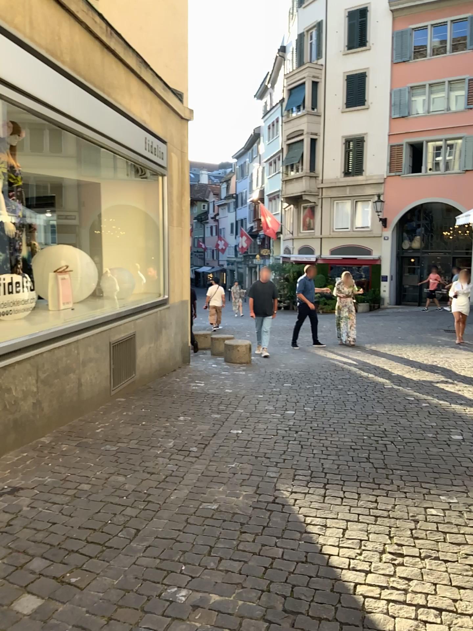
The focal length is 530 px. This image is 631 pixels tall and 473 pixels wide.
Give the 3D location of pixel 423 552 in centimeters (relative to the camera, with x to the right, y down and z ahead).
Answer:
(95, 123, 266)

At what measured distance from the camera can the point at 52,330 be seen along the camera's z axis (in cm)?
446

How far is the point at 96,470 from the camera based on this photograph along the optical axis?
3.62 meters

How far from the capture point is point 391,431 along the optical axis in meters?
4.70

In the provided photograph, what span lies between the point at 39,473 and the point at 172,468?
89 centimetres

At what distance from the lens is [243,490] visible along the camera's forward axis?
3404mm

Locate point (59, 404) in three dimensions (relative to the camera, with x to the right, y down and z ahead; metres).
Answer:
(-1.54, 0.83, 4.59)

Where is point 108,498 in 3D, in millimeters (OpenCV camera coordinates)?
(-771, 1148, 3193)

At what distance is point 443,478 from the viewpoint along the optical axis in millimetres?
3670

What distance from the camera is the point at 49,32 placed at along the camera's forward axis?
14.2 feet

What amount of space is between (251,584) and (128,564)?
0.59m

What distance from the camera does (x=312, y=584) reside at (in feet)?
7.72

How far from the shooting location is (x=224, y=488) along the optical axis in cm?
344

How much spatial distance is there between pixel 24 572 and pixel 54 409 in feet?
7.50

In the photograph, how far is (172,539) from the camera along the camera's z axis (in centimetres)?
272

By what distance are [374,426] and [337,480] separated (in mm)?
1384
